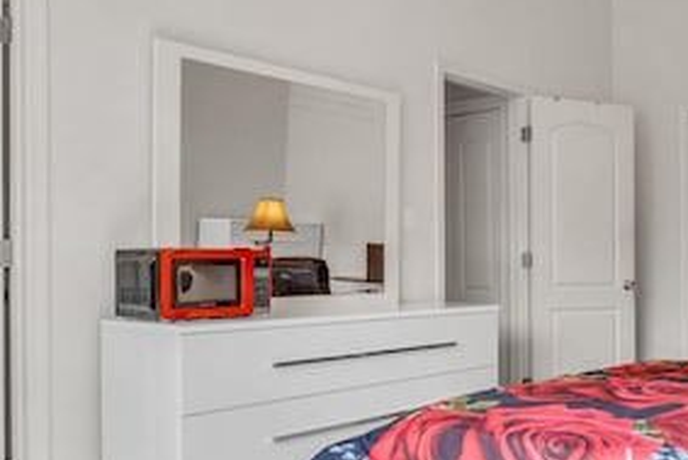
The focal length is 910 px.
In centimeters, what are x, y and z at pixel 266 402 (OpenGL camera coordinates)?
(-25, -57, -301)

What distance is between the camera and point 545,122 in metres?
5.00

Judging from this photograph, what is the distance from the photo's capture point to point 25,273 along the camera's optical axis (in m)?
3.01

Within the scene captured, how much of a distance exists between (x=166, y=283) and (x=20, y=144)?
0.64 meters

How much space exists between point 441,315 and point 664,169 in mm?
2562

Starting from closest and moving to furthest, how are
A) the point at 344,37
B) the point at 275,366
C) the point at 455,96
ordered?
1. the point at 275,366
2. the point at 344,37
3. the point at 455,96

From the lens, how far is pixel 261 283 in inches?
128

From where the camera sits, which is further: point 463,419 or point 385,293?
point 385,293

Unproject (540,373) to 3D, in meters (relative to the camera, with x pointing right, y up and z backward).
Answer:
(1.09, -0.79, -4.91)

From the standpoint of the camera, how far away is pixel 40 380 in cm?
301

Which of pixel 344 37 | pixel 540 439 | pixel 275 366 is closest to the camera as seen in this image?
pixel 540 439

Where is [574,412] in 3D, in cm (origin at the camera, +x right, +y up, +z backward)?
(48, -38, -183)

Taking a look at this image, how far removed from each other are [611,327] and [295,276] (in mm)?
2318

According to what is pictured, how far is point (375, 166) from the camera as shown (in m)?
4.11

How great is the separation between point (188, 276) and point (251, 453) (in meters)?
0.61

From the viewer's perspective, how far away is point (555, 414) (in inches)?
71.8

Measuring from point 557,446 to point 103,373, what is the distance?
1.87 metres

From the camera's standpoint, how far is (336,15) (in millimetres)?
3999

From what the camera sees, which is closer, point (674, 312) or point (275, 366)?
point (275, 366)

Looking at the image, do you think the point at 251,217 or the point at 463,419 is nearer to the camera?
the point at 463,419

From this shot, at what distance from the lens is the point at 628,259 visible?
206 inches

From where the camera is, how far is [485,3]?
4815 millimetres

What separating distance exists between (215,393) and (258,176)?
997mm
